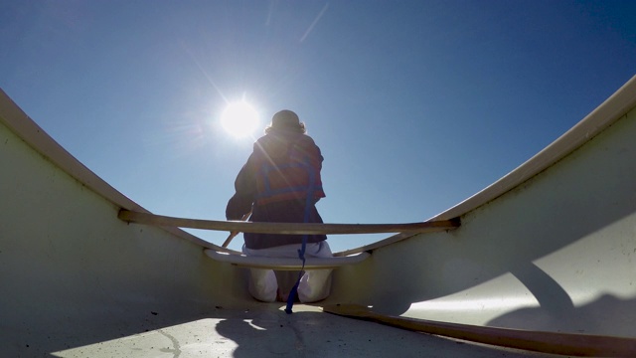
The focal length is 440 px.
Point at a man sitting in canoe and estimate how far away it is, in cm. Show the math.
Location: (283, 202)
Edges: (277, 112), (285, 299)
Apparent size = √((285 - 277)² + (299 - 112)²) = 187 px
Physical size ≈ 103.4 cm
Depth = focal length · physical size / apparent size = 440 · 103.4 / 187 = 243.3 cm
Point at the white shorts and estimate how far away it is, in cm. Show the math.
Location: (308, 279)
Edges: (249, 276), (331, 270)
Apparent size = √((331 - 249)² + (276 - 270)²) = 82 px
Physical size ≈ 44.9 cm
Depth = focal length · physical size / apparent size = 440 · 44.9 / 82 = 240.9 cm
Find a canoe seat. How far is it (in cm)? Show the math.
Location: (285, 261)
Edges: (204, 251), (365, 259)
Apparent size = √((365 - 204)² + (259 - 251)²) = 161 px
Physical size ≈ 75.9 cm
Depth = focal length · physical size / apparent size = 440 · 75.9 / 161 = 207.4 cm
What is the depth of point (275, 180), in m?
2.415
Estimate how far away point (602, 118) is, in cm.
120.8
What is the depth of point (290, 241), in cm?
228.3
